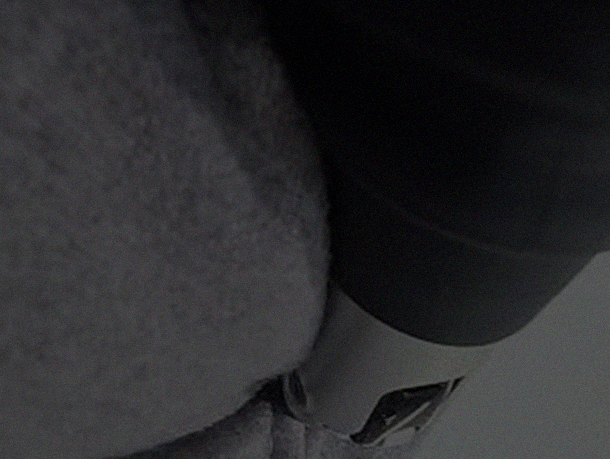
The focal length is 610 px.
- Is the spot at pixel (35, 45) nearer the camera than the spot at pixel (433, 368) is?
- Yep
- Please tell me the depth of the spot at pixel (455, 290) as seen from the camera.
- Around 2.6 inches
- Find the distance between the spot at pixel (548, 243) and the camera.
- Around 2.5 inches
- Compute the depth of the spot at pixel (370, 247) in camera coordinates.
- Around 2.6 inches
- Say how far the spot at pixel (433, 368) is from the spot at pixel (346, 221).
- Around 1.0 inches
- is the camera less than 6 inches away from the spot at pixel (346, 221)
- Yep
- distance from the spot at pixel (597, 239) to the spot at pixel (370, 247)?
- Around 0.9 inches
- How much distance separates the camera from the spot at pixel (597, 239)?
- Around 2.5 inches
